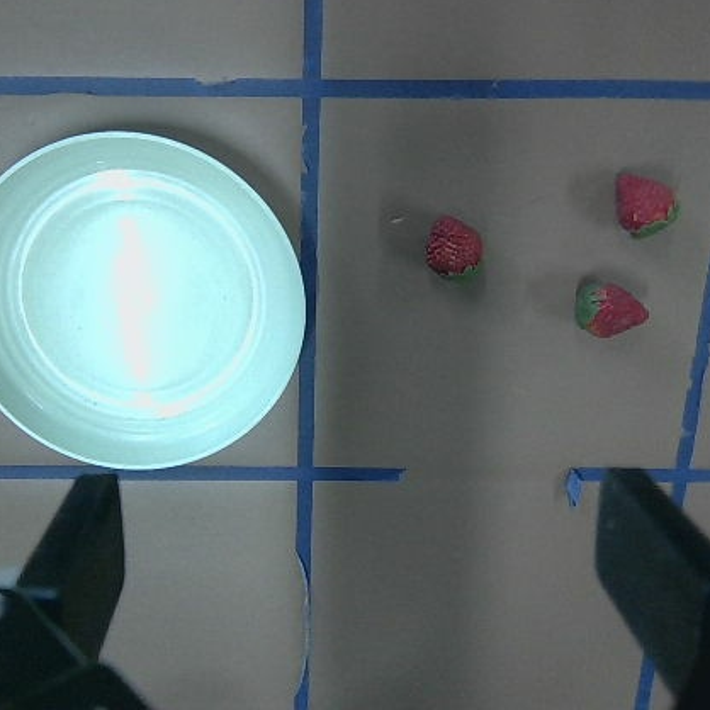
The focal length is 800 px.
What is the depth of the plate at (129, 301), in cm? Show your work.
Physical span ~ 19.7 cm
Edges: (2, 175), (252, 425)
Span in pixels = sqrt((252 - 2)**2 + (425 - 175)**2) = 354 px
Depth = focal length * physical span / span in pixels = 800 * 19.7 / 354 = 44.5 cm
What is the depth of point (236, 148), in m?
0.44
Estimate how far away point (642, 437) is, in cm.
49.6
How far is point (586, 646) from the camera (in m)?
0.54
